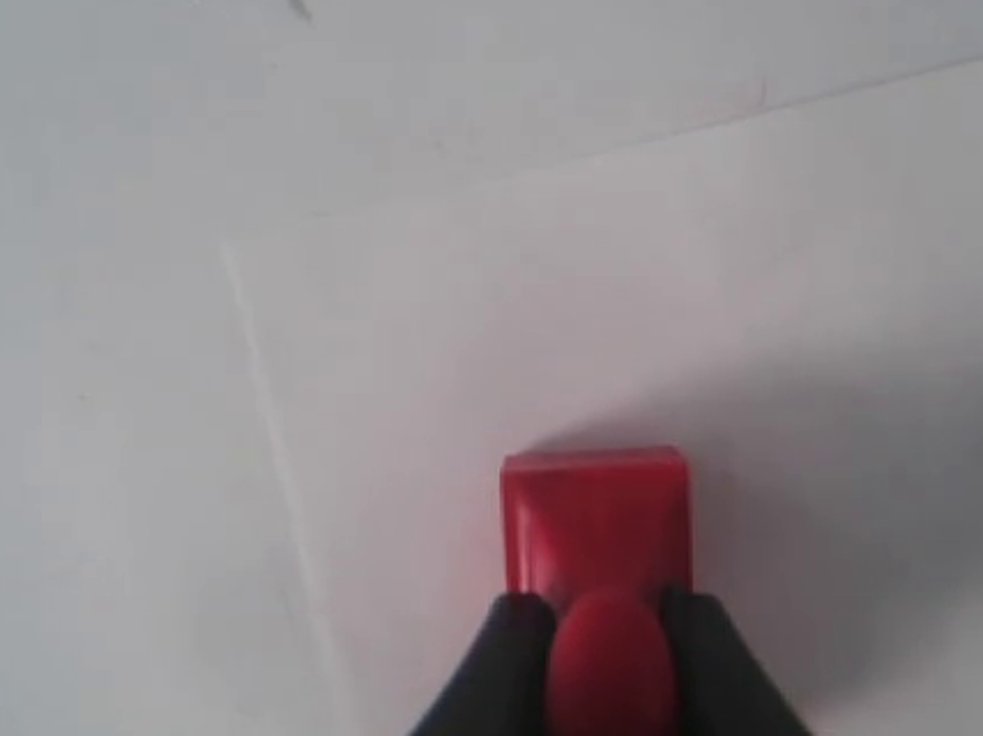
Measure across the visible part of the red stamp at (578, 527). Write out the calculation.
Real size ≈ 1.9 cm
Opposite edges: (504, 530), (690, 523)
Apparent size = √((690 − 504)² + (530 − 523)²) = 186 px
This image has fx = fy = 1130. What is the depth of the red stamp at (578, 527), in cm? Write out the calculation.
Distance = focal length × real size / apparent size = 1130 × 1.9 / 186 = 11.5 cm
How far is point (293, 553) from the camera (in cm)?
13.0
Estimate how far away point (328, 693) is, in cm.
13.1
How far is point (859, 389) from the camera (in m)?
0.130
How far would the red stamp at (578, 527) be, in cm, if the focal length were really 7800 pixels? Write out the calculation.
Distance = focal length × real size / apparent size = 7800 × 1.9 / 186 = 79.7 cm
